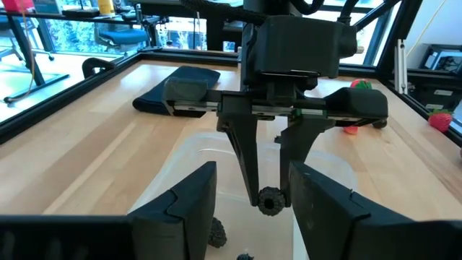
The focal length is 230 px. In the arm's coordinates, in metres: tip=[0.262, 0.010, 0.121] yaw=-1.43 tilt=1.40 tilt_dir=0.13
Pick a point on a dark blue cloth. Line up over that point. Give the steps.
Dark blue cloth: at (148, 103)
Spot straight below the gripper: below the image
Gap right in the image: about -0.163 m
Gap up in the image: about 0.322 m
Image right, in the arm's axes = (cos(yaw), sin(yaw)) = (cos(-1.43), sin(-1.43)) = (0.140, -0.990)
Image up, in the arm's axes = (-sin(yaw), cos(yaw)) = (0.990, 0.140)
Move = gap right * image right + gap up * image up = -0.163 * (0.140, -0.990) + 0.322 * (0.990, 0.140) = (0.296, 0.206) m
New position = tip + move = (0.262, 0.010) + (0.296, 0.206) = (0.558, 0.216) m
Distance to move = sqrt(0.296^2 + 0.206^2) = 0.361 m
Lined up before moving (within 0.02 m)? 0.361 >= 0.02, so no
